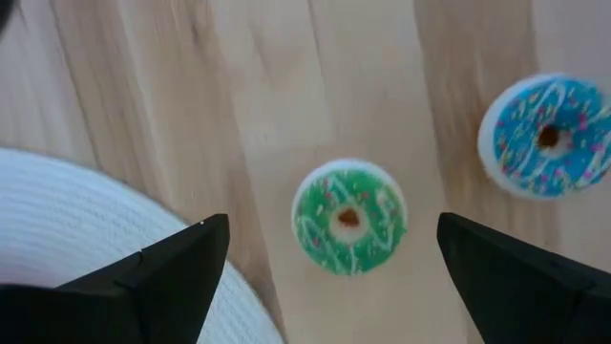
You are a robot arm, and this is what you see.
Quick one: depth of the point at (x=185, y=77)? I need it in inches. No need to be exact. I'd estimate 6 in.
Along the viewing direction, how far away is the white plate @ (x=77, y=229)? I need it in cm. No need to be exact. I'd estimate 16 cm.
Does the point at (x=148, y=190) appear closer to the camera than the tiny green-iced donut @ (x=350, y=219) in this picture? No.
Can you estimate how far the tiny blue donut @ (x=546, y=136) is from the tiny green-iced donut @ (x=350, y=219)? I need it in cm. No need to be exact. 8 cm or so.
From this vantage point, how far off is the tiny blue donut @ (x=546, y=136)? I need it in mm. The tiny blue donut @ (x=546, y=136) sits about 117 mm away.
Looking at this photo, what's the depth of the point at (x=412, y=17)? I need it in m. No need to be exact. I'd say 0.13 m.
